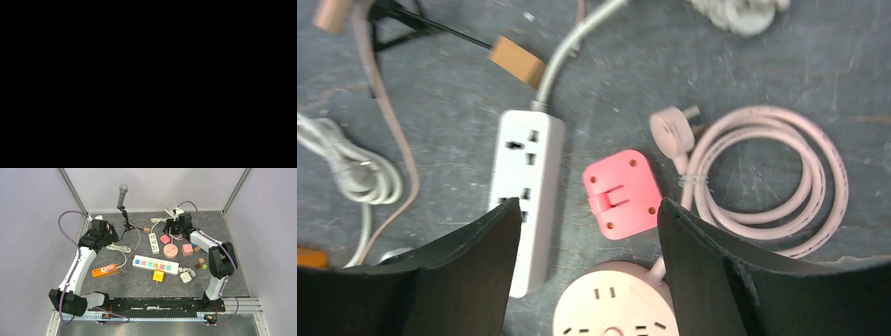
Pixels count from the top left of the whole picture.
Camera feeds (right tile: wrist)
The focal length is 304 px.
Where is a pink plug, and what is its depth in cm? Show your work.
Pixel: (621, 194)
Edge pixels: (608, 157), (638, 232)
Span in pixels = sqrt((638 - 608)**2 + (232 - 157)**2) = 81 px
True span ~ 6.5 cm
Depth = focal length * true span / span in pixels = 304 * 6.5 / 81 = 24.4 cm
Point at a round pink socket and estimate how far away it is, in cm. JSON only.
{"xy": [615, 304], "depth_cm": 22.6}
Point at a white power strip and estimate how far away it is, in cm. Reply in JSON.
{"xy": [523, 190], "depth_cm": 25.8}
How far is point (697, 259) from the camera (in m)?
0.093
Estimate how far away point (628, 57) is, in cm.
26.4
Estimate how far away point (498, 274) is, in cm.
11.1
